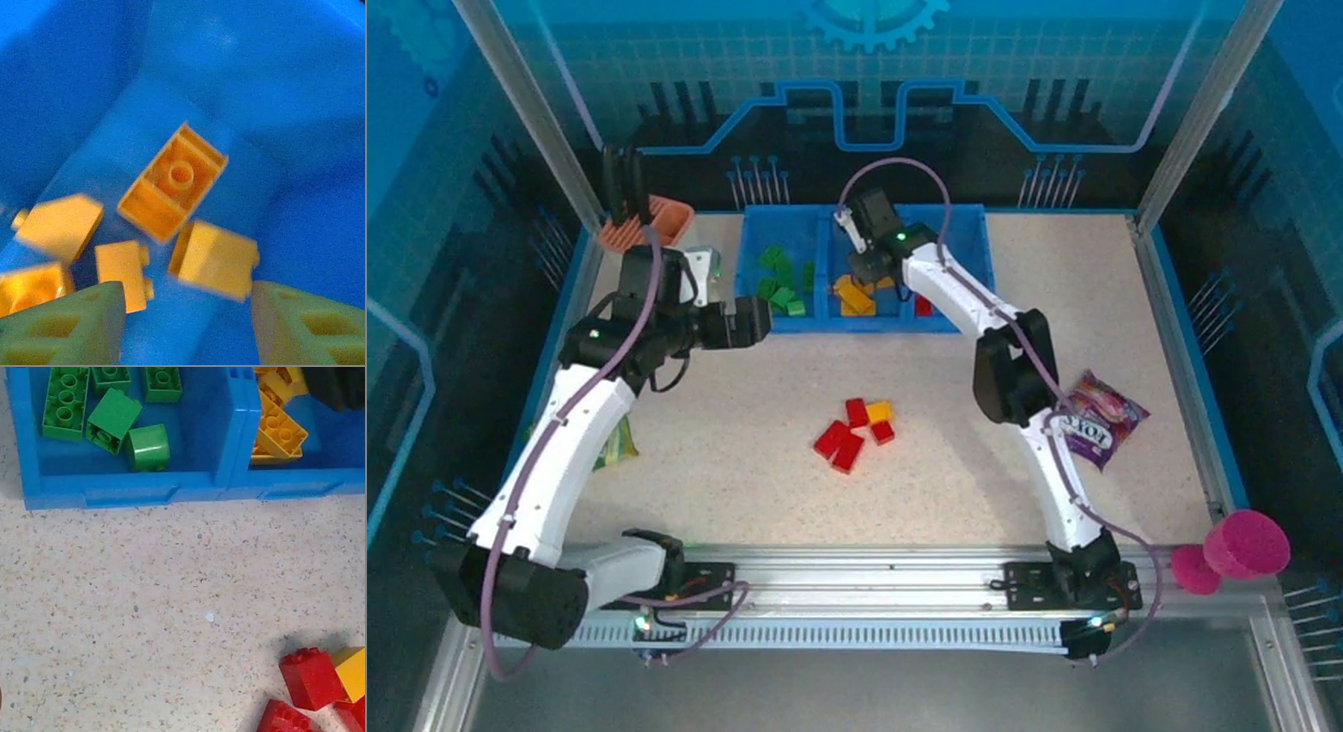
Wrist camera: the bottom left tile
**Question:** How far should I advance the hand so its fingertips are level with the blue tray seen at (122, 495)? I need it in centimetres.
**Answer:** 22.7 centimetres

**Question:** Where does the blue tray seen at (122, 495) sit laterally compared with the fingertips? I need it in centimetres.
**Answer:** Left by 6.2 centimetres

